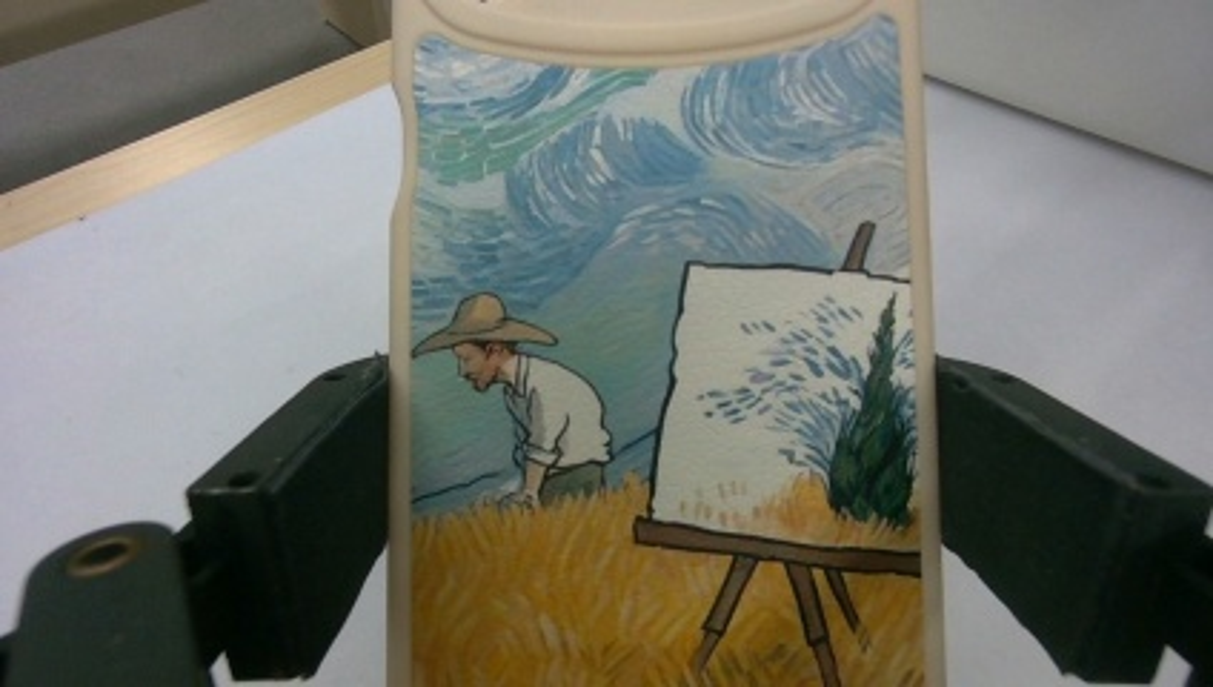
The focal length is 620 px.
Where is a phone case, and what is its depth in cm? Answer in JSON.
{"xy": [656, 284], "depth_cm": 8.2}
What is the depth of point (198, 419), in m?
0.226
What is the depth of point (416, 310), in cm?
8.4
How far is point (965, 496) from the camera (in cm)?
8.0
